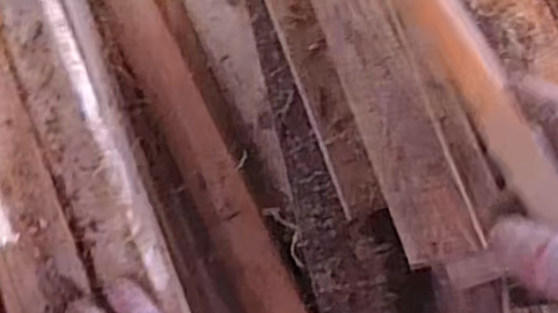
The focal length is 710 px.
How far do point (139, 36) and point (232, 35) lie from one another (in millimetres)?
79

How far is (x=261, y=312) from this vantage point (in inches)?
22.22

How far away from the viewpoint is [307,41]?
542 mm

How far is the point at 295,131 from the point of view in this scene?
1.814 feet

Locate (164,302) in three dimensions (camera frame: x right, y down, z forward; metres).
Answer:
(-0.081, 0.102, 0.514)

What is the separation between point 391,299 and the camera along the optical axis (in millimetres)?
529

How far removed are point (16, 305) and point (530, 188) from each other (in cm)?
38.4

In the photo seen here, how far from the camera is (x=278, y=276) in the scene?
0.553 m

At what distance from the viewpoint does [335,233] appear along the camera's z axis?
1.756 feet

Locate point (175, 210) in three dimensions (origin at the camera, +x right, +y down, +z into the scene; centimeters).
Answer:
(-8.4, 4.3, 58.6)

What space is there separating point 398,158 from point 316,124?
0.071 meters

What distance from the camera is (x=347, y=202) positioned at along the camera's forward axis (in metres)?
0.527

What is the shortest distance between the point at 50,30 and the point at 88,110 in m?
0.071

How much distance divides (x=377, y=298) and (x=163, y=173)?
0.203 m

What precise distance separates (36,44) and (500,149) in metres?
0.369

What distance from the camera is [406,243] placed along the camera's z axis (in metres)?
0.499

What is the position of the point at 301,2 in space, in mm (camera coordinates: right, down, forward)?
(18, -120, 545)

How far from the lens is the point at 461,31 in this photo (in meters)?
0.358
